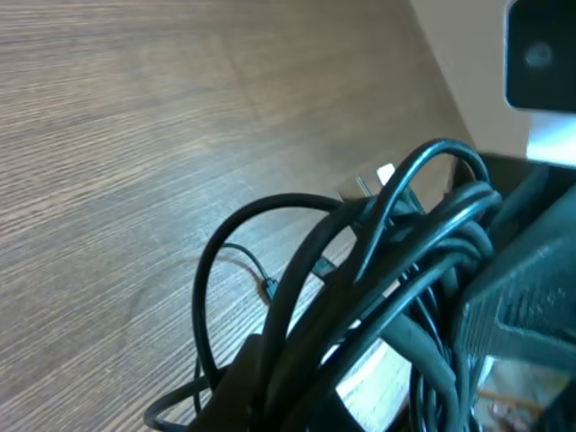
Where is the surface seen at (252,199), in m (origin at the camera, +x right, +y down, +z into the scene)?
(-0.032, -0.014, 0.349)

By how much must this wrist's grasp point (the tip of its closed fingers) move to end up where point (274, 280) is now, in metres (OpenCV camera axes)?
(-0.009, 0.022, 0.248)

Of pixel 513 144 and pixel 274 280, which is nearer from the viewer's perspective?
pixel 274 280

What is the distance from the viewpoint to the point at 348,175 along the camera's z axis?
0.449m

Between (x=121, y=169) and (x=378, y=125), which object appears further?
(x=378, y=125)

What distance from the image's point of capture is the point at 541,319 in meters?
0.109

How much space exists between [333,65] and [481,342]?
437mm

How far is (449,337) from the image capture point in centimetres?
10.2

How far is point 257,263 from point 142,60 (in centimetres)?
19.0

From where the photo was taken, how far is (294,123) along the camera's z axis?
16.18 inches

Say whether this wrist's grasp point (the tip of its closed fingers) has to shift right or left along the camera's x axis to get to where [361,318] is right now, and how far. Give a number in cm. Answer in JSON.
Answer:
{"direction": "right", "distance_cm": 1.8}

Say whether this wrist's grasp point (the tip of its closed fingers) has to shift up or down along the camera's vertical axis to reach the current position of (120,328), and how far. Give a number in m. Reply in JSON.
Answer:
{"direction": "down", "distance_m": 0.039}

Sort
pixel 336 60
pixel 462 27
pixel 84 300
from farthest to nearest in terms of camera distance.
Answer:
pixel 462 27 → pixel 336 60 → pixel 84 300

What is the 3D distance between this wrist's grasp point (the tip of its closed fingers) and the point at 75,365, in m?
0.191

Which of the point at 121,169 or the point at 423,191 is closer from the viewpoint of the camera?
the point at 121,169

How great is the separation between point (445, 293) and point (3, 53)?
11.50 inches

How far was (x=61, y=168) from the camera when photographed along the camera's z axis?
0.821 ft

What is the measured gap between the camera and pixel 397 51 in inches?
23.98

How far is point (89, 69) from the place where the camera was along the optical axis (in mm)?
278

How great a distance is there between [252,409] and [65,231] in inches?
8.97

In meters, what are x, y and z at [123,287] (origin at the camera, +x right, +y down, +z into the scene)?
(-0.111, 0.048, 0.258)

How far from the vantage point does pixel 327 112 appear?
452 millimetres

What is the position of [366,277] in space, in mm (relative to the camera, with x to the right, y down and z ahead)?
(16, 13, 80)

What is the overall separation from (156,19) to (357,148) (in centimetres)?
25.9

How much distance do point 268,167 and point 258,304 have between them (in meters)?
0.128

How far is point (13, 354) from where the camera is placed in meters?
0.211

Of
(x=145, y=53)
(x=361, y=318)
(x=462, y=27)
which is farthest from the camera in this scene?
(x=462, y=27)
